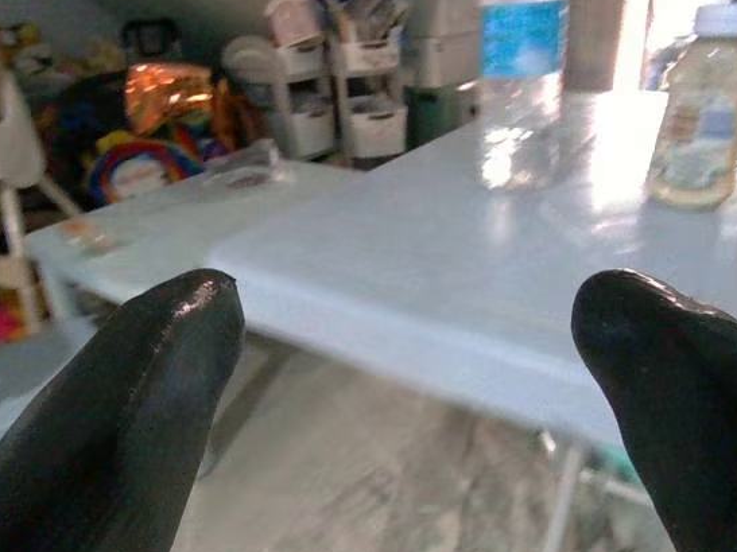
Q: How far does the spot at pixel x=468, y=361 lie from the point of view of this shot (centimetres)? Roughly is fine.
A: I'd estimate 27 centimetres.
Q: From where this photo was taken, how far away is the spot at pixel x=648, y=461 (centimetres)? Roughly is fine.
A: Depth: 8 centimetres.
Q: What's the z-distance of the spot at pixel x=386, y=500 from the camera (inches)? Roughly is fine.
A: Its depth is about 43 inches.
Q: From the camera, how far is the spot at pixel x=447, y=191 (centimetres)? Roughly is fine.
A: 48 centimetres or so.
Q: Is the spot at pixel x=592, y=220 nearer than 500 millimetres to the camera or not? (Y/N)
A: Y.
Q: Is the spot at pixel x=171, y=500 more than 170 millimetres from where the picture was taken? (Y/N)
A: N.
